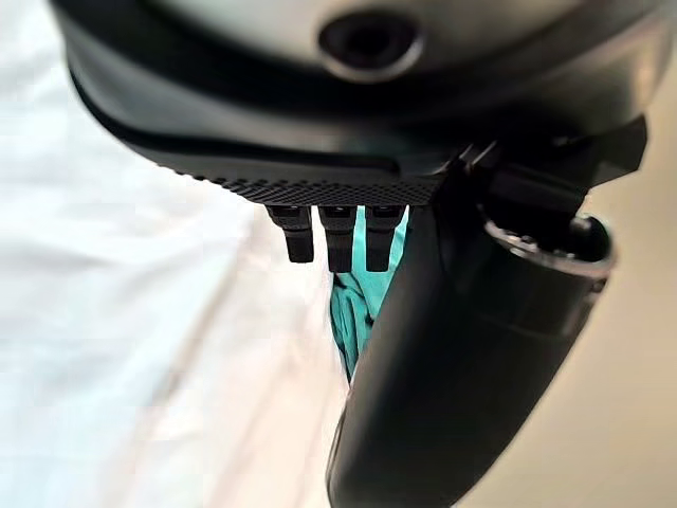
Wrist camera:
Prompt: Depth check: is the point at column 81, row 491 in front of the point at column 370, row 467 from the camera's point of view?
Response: no

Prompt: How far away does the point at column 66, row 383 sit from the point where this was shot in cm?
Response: 15.0 centimeters

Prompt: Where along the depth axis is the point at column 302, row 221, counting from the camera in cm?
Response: 14.5 centimeters

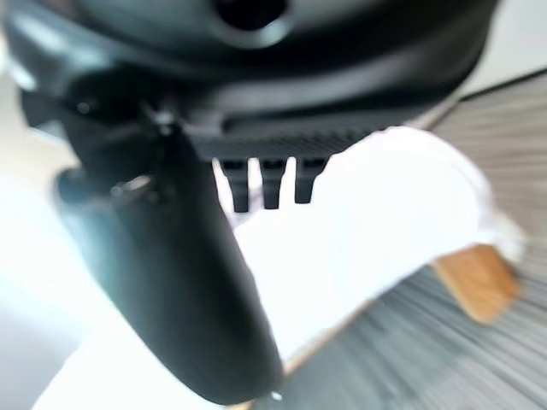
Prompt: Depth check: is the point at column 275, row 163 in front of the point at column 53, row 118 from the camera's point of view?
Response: no

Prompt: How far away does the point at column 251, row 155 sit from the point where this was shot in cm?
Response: 8.3 centimeters

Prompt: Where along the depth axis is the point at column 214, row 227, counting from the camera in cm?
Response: 6.5 centimeters

